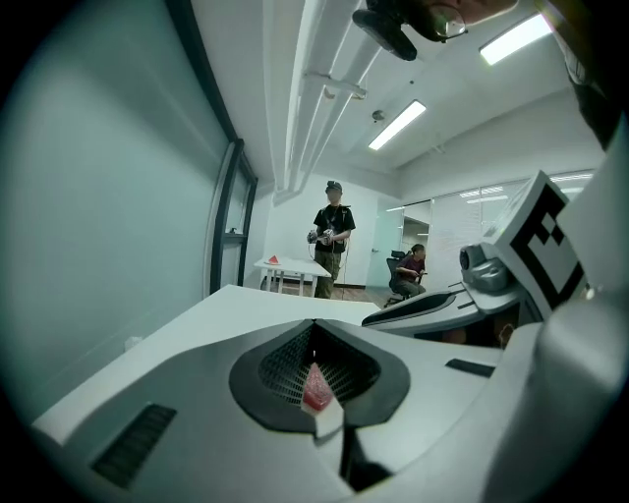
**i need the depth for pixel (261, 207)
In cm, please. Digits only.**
200.6

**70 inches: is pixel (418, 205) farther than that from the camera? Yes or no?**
Yes

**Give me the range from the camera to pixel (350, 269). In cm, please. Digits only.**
347.2

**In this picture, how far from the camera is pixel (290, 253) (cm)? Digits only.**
317.9

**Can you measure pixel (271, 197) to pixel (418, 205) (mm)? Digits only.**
3394

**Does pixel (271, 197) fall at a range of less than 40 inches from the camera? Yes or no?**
No

